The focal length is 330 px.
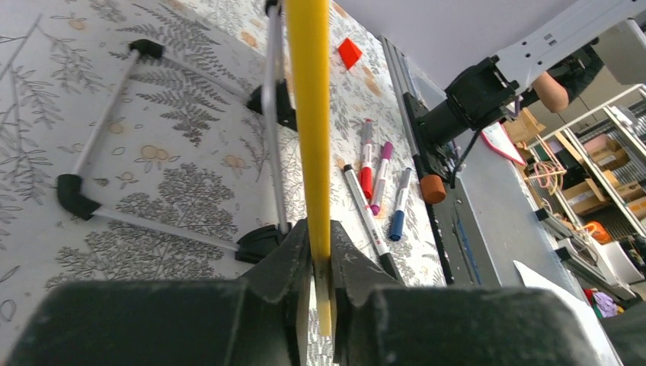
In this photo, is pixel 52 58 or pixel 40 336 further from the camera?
pixel 52 58

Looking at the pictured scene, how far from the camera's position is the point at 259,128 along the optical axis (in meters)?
0.298

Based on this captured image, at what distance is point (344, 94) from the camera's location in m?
0.457

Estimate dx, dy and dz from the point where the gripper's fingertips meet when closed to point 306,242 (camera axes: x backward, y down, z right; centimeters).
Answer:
(3.7, 0.1, -0.4)

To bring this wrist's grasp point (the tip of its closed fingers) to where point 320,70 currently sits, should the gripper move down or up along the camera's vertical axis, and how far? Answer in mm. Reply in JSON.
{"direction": "up", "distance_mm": 37}

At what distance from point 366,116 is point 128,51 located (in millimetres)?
302

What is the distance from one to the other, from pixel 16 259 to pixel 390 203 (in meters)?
0.320

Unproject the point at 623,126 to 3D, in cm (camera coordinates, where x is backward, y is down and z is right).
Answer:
(-342.3, -62.9, 315.8)

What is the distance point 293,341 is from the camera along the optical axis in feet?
0.221

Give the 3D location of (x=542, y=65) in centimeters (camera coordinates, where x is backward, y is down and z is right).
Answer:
(-43.7, -16.4, 29.4)

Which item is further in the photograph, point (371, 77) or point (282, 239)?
point (371, 77)

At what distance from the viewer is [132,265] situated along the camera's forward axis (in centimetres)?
17.1

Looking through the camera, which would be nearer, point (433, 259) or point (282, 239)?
point (282, 239)

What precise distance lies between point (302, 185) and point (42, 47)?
0.200 meters

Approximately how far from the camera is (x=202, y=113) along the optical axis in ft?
0.856

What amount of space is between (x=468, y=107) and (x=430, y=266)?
0.858 ft

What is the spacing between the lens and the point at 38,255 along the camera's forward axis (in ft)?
0.485

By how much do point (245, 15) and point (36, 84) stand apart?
0.850 ft

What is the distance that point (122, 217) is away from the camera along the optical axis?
0.177 meters

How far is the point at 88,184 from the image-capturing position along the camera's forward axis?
177mm

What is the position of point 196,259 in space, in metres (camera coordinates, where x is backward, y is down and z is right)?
(-0.195, 0.044, -0.077)

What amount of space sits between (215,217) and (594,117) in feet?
15.919

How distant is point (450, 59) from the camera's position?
0.813 metres

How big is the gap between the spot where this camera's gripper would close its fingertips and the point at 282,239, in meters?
0.082

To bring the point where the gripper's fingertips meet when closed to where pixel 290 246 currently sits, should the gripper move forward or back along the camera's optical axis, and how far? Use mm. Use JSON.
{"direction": "back", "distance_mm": 43}

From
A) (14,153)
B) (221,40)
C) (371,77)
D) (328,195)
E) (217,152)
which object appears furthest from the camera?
(371,77)

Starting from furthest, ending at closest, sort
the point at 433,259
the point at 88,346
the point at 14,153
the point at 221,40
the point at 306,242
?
the point at 433,259
the point at 221,40
the point at 14,153
the point at 306,242
the point at 88,346
